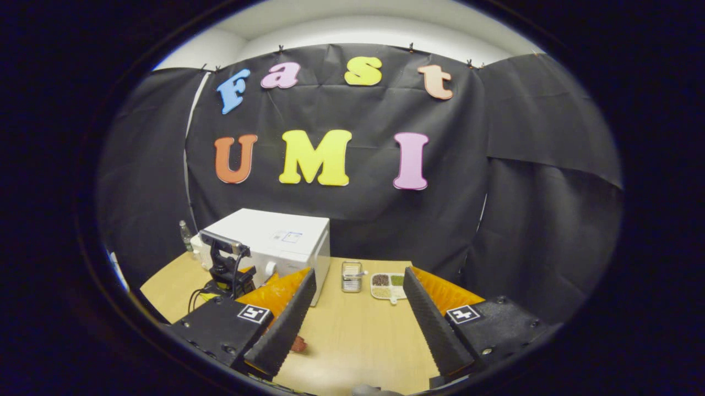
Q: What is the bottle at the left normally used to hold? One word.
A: Liquid
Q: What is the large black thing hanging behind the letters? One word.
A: Curtain
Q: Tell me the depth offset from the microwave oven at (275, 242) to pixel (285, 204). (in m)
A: Just about 0.424m.
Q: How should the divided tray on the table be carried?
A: Keep it level to avoid spills
